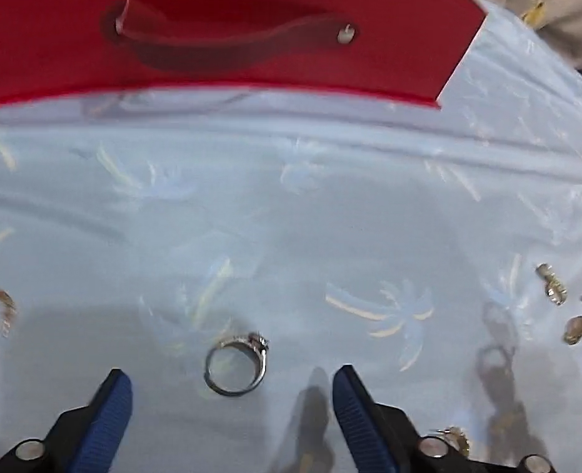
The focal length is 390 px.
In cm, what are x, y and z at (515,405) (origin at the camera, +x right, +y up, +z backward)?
(10.8, -7.3, -14.4)

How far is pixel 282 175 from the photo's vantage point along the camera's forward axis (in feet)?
0.62

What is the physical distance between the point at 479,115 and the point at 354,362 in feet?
0.86

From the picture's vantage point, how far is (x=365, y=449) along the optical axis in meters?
0.09

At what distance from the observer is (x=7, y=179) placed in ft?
0.50

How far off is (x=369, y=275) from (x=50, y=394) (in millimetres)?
137

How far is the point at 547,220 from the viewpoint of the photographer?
235 millimetres

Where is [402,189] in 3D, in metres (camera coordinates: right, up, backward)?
(0.062, 0.027, -0.206)

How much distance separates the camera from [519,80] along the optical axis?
0.40 m

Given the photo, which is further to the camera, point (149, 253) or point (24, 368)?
point (149, 253)

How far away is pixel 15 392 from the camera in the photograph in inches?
3.97

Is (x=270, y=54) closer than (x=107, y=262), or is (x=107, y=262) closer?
(x=107, y=262)

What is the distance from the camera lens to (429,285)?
0.17m

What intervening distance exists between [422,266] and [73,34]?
22.5cm

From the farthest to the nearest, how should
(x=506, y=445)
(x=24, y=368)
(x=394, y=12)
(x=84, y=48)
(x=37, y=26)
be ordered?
(x=394, y=12) → (x=84, y=48) → (x=37, y=26) → (x=506, y=445) → (x=24, y=368)

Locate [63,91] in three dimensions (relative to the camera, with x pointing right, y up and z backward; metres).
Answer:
(-0.140, 0.097, -0.202)

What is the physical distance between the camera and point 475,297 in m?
0.17

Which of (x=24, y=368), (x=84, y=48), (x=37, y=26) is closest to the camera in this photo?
(x=24, y=368)

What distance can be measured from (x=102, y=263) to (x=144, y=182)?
0.155 feet

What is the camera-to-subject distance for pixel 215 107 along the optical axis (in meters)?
0.22

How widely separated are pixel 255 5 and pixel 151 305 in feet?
0.56

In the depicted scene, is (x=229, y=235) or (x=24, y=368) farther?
(x=229, y=235)

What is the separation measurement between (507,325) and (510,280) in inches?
1.17
